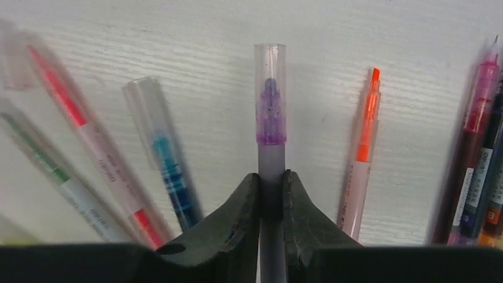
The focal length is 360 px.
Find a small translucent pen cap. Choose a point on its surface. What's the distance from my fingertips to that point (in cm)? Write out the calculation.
Where the fingertips would meet: pixel (272, 181), depth ~ 14.9 cm
Small translucent pen cap: pixel (11, 53), depth ~ 16.6 cm
Forward = object depth - fingertip depth = 16.6 - 14.9 = 1.7 cm
Right of the fingertips ~ -12.4 cm
Down from the fingertips ~ -5.8 cm
Distance = sqrt(forward**2 + right**2 + down**2) = sqrt(1.7**2 + (-12.4)**2 + (-5.8)**2) = 13.8 cm
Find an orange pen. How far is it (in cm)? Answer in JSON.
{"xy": [358, 174], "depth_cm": 17.5}
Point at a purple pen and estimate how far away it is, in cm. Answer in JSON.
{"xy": [270, 55], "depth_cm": 15.9}
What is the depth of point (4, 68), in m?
0.167
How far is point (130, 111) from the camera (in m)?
0.171
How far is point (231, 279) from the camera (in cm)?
6.6
